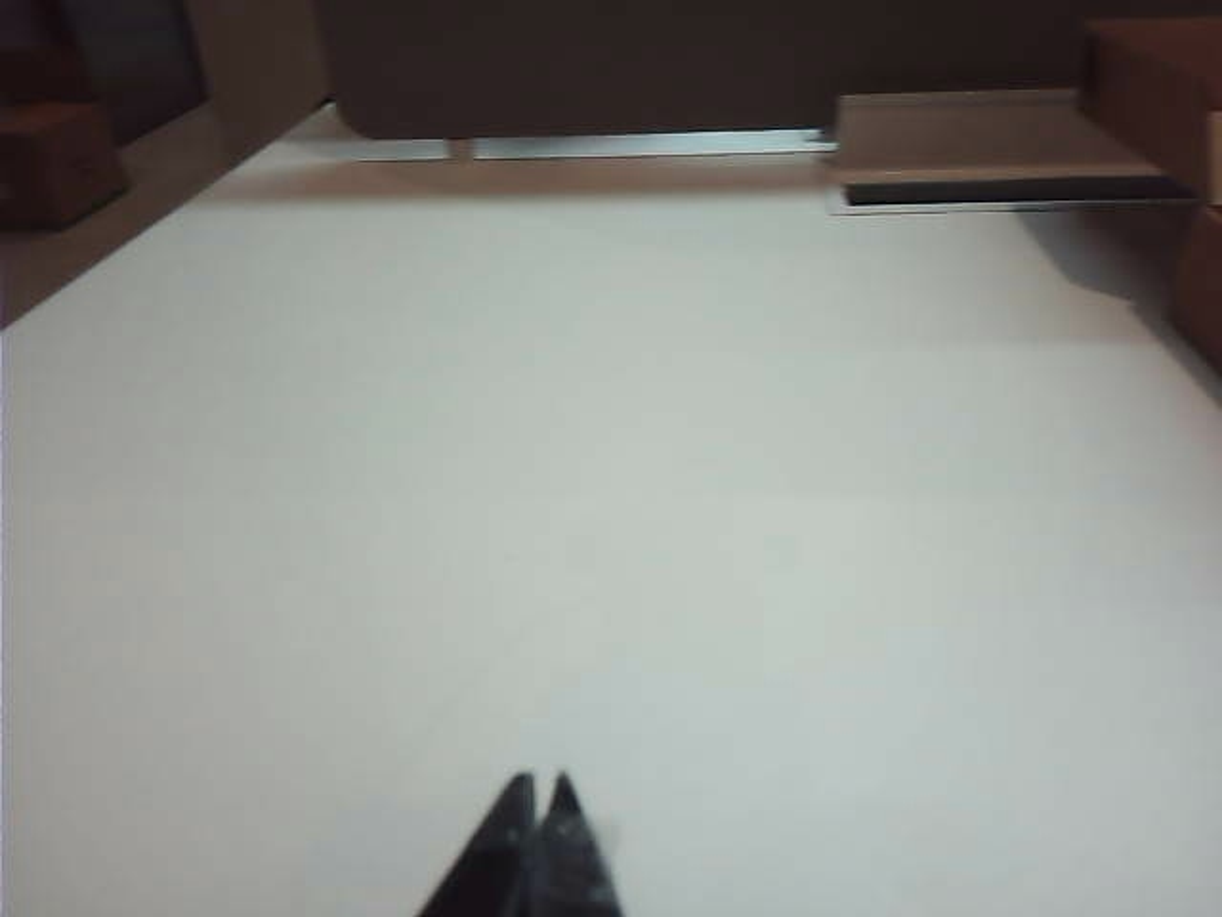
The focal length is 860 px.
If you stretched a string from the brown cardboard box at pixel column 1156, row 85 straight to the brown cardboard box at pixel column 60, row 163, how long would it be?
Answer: Around 320.5 cm.
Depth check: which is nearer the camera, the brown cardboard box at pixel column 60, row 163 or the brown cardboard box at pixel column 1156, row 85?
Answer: The brown cardboard box at pixel column 1156, row 85.
